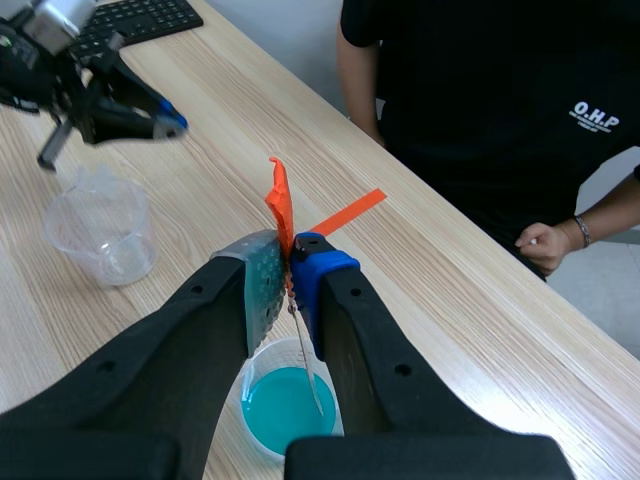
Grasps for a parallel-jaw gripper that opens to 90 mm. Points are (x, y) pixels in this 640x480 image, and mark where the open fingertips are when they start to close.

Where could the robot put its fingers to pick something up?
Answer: [[109, 244], [156, 267]]

